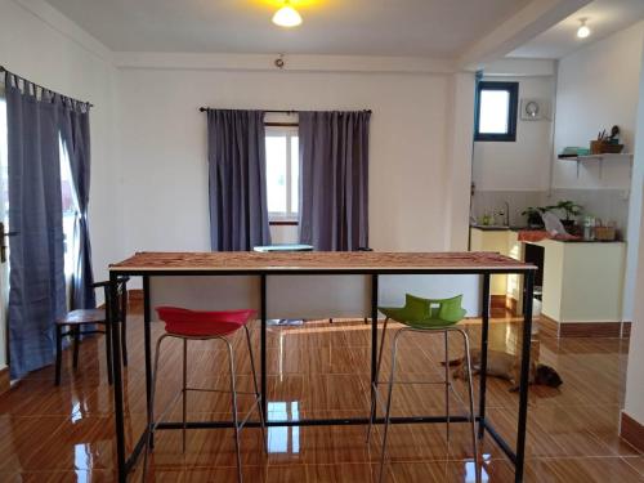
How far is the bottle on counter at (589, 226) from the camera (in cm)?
459.8
